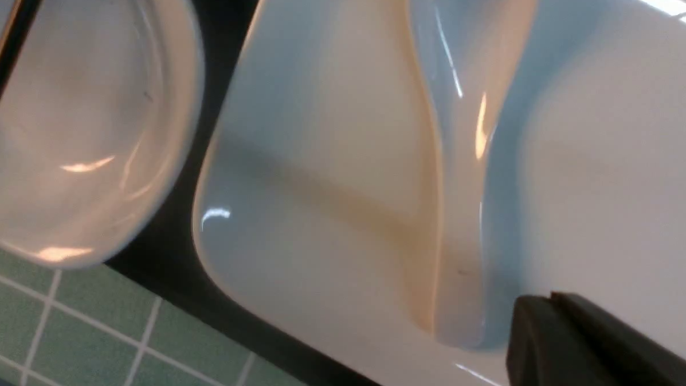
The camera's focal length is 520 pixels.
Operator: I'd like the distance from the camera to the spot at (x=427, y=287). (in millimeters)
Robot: 192 mm, roughly.
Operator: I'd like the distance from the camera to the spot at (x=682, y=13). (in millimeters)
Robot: 159 mm, roughly.
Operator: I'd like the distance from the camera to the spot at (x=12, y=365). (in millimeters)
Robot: 250 mm, roughly.
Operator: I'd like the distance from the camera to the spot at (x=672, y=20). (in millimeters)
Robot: 160 mm, roughly.
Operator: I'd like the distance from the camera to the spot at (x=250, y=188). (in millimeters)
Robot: 192 mm, roughly.
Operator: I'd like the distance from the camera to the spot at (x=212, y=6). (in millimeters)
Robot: 189 mm, roughly.
